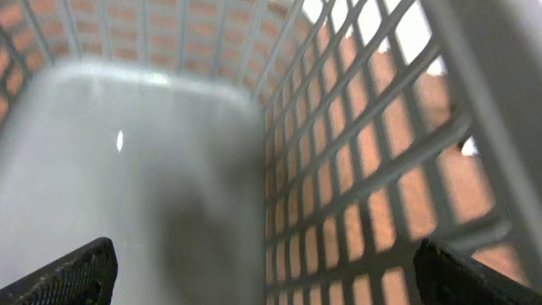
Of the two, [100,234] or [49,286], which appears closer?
[49,286]

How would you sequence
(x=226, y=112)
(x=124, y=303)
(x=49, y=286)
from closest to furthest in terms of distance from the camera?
(x=49, y=286), (x=124, y=303), (x=226, y=112)

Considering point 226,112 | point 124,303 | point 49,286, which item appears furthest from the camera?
point 226,112

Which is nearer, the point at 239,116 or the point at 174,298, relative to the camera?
the point at 174,298

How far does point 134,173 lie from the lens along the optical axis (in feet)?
0.999

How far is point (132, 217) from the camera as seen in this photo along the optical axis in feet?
0.936

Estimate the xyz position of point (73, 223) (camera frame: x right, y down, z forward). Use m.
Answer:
(-0.174, 0.062, 0.268)

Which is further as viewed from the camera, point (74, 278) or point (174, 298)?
point (174, 298)

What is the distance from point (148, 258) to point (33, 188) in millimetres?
121

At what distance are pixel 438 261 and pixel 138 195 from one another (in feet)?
0.902

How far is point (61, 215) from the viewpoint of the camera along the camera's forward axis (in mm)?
268

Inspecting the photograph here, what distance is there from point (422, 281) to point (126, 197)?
272mm

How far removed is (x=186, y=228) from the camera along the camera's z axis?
0.296 m

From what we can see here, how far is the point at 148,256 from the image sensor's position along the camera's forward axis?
275 mm

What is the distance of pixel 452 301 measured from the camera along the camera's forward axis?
0.075 meters

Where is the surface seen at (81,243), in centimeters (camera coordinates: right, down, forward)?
(-16.3, 7.8, 26.3)

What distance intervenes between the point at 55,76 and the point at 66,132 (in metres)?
0.072

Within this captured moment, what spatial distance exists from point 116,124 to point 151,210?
0.336ft

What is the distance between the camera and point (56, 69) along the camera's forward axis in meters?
0.330

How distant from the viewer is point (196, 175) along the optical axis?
1.061ft

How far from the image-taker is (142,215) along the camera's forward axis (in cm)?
28.9

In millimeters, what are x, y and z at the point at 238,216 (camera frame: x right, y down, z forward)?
(-33, 65, 317)
